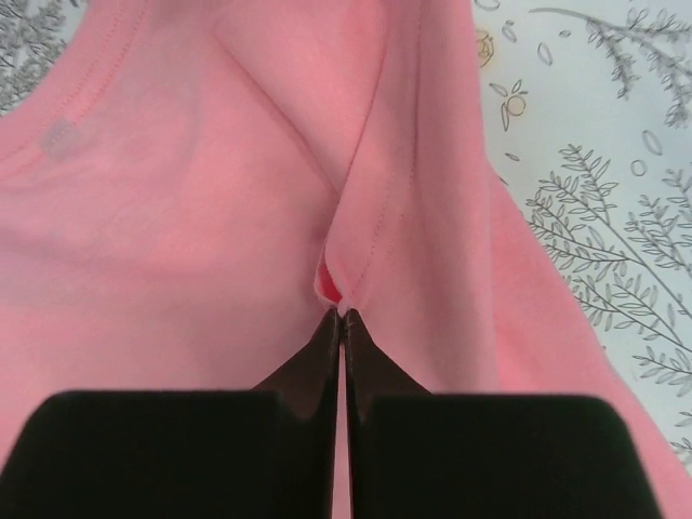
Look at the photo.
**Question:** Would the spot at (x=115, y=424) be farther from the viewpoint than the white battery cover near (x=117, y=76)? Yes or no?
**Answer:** I don't see the white battery cover anywhere in the frame.

